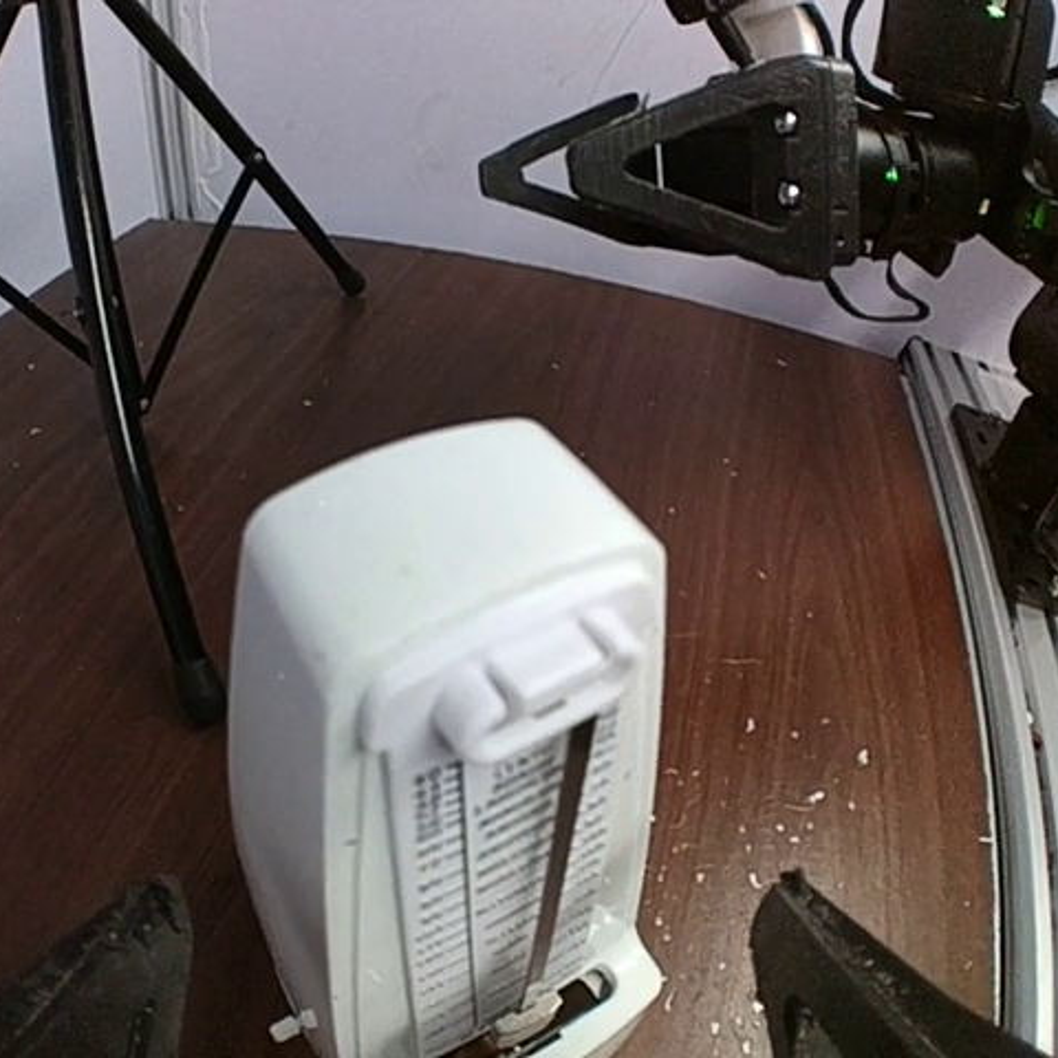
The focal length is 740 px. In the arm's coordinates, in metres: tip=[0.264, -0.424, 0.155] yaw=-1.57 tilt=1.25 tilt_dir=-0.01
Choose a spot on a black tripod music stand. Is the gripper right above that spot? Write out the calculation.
Black tripod music stand: pixel (102, 342)
Going straight down, the gripper lands at: (470, 929)
Gap right in the picture ≈ -0.132 m
Gap up in the picture ≈ 0.189 m
Picture right, in the arm's axes = (cos(yaw), sin(yaw)) = (cos(-1.57), sin(-1.57)) = (0.001, -1.000)
Picture up, in the arm's axes = (-sin(yaw), cos(yaw)) = (1.000, 0.001)
Move = gap right × picture right + gap up × picture up = -0.132 × (0.001, -1.000) + 0.189 × (1.000, 0.001) = (0.189, 0.132) m
Target = tip + move = (0.264, -0.424) + (0.189, 0.132) = (0.453, -0.292) m
Length of the move = √(0.189² + 0.132²) = 0.231 m
Lined up (within 0.02 m)? 0.231 ≥ 0.02, so no
